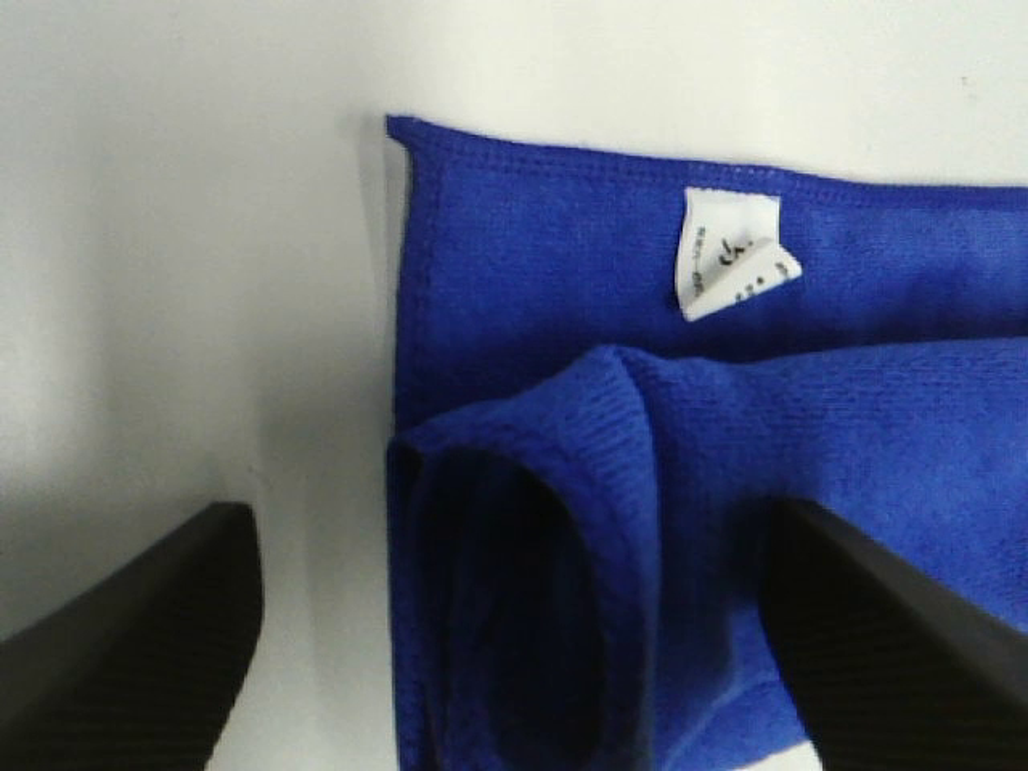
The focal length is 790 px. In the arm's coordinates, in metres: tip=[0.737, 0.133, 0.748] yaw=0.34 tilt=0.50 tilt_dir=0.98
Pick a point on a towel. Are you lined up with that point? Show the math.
Towel: at (526, 550)
Going straight down, the gripper lands at: (510, 559)
Offset right in the picture: about -0.001 m
Offset up in the picture: about 0.005 m
Picture right, in the arm's axes = (cos(yaw), sin(yaw)) = (cos(0.34), sin(0.34)) = (0.943, 0.333)
Picture up, in the arm's axes = (-sin(yaw), cos(yaw)) = (-0.333, 0.943)
Move = offset right * picture right + offset up * picture up = -0.001 * (0.943, 0.333) + 0.005 * (-0.333, 0.943) = (-0.003, 0.004) m
New position = tip + move = (0.737, 0.133) + (-0.003, 0.004) = (0.734, 0.137) m
Distance to move = sqrt((-0.003)^2 + 0.004^2) = 0.005 m
Lined up (within 0.02 m)? 0.005 < 0.02, so yes
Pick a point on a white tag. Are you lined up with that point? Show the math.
White tag: at (730, 277)
Going straight down, the gripper lands at: (510, 559)
Offset right in the picture: about 0.040 m
Offset up in the picture: about 0.044 m
Picture right, in the arm's axes = (cos(yaw), sin(yaw)) = (cos(0.34), sin(0.34)) = (0.943, 0.333)
Picture up, in the arm's axes = (-sin(yaw), cos(yaw)) = (-0.333, 0.943)
Move = offset right * picture right + offset up * picture up = 0.040 * (0.943, 0.333) + 0.044 * (-0.333, 0.943) = (0.023, 0.055) m
New position = tip + move = (0.737, 0.133) + (0.023, 0.055) = (0.760, 0.188) m
Distance to move = sqrt(0.023^2 + 0.055^2) = 0.060 m
Lined up (within 0.02 m)? 0.060 >= 0.02, so no
